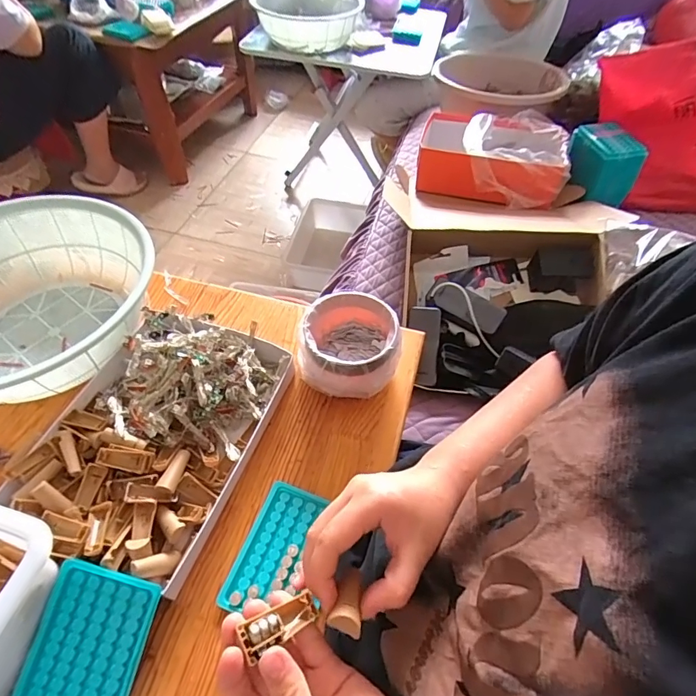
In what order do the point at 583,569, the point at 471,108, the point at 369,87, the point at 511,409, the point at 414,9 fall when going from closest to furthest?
1. the point at 583,569
2. the point at 511,409
3. the point at 471,108
4. the point at 369,87
5. the point at 414,9

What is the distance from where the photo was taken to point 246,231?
5.315 feet

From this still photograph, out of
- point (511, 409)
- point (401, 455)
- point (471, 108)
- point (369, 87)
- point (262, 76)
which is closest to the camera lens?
point (511, 409)

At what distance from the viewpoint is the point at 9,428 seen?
0.54 meters

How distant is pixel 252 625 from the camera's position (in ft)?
0.82

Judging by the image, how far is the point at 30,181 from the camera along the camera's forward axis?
1481 mm

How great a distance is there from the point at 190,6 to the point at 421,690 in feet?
6.56

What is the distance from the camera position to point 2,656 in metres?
0.35

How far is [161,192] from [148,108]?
29.9 cm

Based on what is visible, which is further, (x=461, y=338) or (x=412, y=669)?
(x=461, y=338)

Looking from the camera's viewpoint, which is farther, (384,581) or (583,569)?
(384,581)

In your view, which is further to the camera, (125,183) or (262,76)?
(262,76)

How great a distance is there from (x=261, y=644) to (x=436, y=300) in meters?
0.59

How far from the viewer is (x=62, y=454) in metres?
0.46

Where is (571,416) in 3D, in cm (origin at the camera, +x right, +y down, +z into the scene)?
(12.9, 4.0, 25.0)

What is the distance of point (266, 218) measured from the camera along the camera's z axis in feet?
5.44

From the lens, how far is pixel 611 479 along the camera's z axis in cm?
21.1

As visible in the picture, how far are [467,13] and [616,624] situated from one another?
71.49 inches

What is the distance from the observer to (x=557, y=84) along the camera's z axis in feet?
4.12

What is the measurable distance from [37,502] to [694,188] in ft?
4.18

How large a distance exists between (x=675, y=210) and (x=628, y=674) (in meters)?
1.11

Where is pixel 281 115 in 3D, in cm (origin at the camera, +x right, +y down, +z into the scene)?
(-31.6, -110.3, 206.2)

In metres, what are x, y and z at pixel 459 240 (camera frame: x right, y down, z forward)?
(0.198, -0.191, 0.771)
